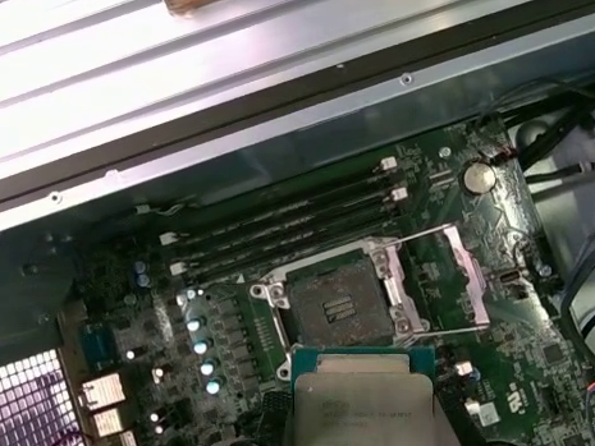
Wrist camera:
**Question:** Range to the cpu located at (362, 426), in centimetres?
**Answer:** 15.3 centimetres.

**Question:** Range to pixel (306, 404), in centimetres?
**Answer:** 15.4 centimetres.

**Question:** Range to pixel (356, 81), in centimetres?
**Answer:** 18.6 centimetres.

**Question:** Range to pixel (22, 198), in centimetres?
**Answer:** 19.5 centimetres.

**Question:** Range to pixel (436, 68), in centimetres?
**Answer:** 18.3 centimetres.

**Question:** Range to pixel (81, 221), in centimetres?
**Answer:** 27.7 centimetres.

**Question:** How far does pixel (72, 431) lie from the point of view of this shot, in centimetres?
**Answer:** 29.6 centimetres.

